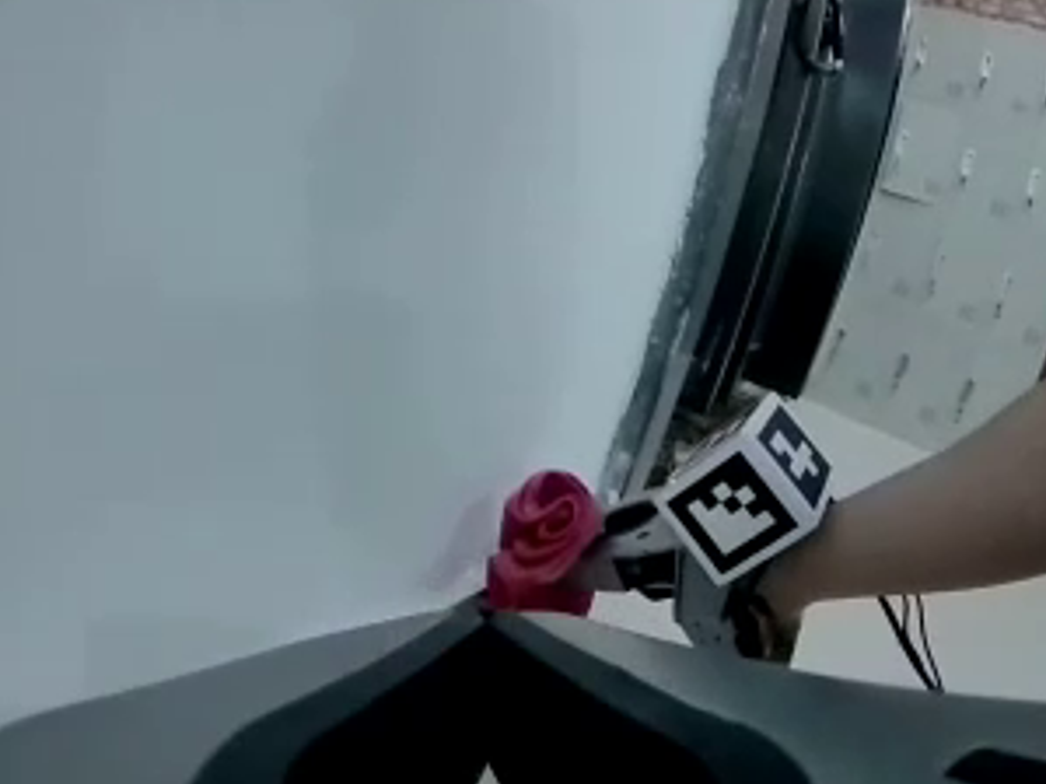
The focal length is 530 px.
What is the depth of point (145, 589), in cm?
19.4
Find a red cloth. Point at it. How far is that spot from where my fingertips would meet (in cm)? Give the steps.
Where the fingertips would meet: pixel (525, 568), depth ≈ 11.0 cm
Red cloth: pixel (554, 523), depth ≈ 34.4 cm
Forward = object depth − fingertip depth = 34.4 − 11.0 = 23.4 cm
Right of the fingertips ≈ 3.6 cm
Down from the fingertips ≈ 8.1 cm
Distance = √(forward² + right² + down²) = √(23.4² + 3.6² + 8.1²) = 25.0 cm
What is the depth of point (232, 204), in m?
0.177
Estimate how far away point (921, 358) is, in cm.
163.1
